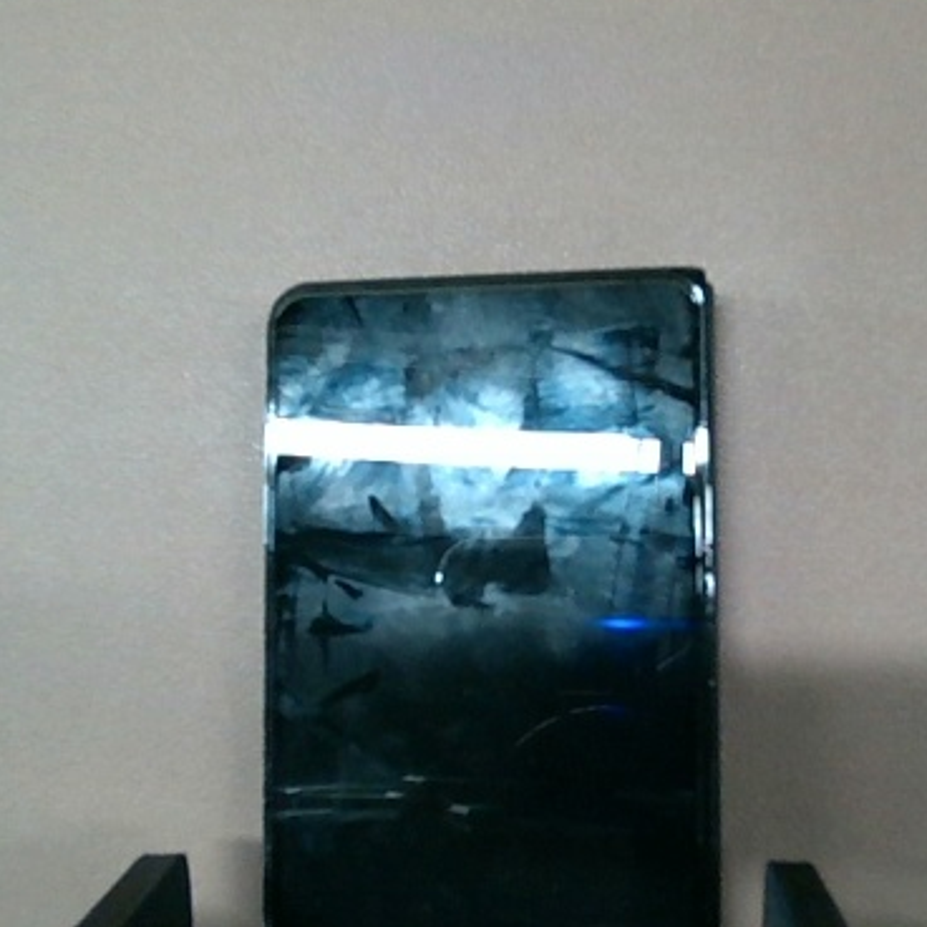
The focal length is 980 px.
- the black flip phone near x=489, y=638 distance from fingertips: 1.7 in
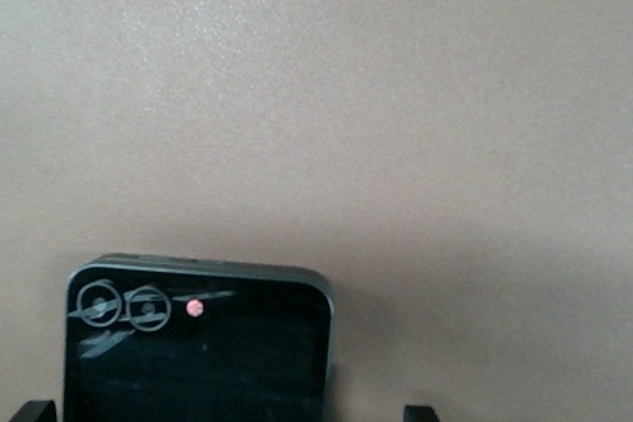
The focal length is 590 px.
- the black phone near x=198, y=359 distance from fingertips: 0.9 in
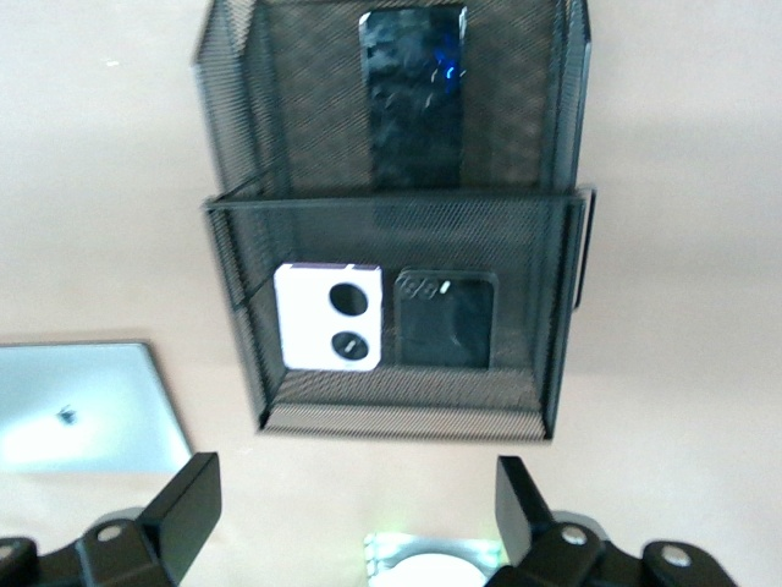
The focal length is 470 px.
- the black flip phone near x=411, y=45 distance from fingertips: 11.4 in
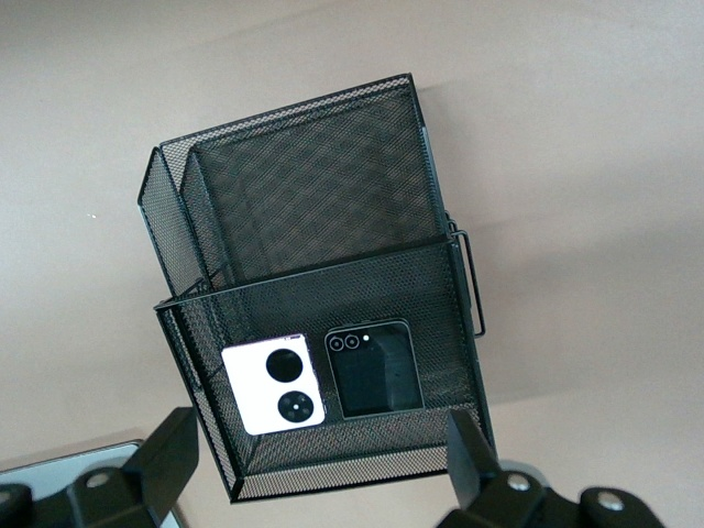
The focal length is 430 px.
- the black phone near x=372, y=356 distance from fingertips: 7.5 in
